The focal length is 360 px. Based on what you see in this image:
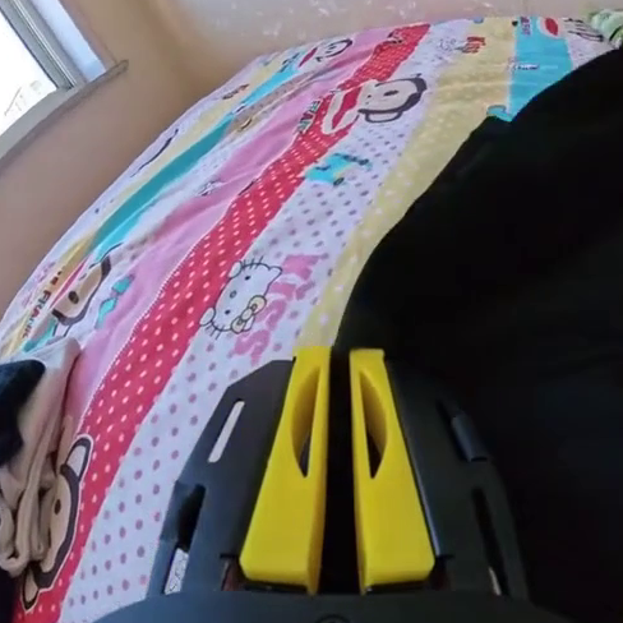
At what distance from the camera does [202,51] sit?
111.3 cm

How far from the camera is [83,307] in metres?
0.447

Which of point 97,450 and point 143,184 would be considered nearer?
point 97,450

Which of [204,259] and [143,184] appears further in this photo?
[143,184]

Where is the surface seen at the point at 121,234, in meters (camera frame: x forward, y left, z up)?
(0.524, 0.297, 0.127)

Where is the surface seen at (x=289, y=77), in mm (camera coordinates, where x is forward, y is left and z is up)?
(743, 57, 539)

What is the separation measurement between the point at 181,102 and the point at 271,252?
1.244 m

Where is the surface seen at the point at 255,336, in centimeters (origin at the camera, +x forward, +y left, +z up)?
(27.6, 4.3, -1.9)

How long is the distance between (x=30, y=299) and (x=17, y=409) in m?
0.371

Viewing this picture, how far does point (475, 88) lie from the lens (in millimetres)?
419

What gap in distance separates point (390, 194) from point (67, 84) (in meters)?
1.458

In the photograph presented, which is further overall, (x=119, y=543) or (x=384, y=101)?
(x=384, y=101)

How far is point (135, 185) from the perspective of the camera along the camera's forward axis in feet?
2.136

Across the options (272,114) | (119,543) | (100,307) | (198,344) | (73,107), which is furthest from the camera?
(73,107)

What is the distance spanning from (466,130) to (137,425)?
0.440 meters

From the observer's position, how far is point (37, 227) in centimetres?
94.8

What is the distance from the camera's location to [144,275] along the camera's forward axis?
1.353 ft

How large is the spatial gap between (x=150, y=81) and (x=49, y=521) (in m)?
1.395

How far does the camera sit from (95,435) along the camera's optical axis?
286mm

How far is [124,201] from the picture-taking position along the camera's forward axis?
62.1cm

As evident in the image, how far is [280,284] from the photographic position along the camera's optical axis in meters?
0.303

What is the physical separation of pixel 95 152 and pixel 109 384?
1081 millimetres

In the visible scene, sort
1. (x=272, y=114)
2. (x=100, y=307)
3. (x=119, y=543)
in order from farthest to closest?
(x=272, y=114)
(x=100, y=307)
(x=119, y=543)
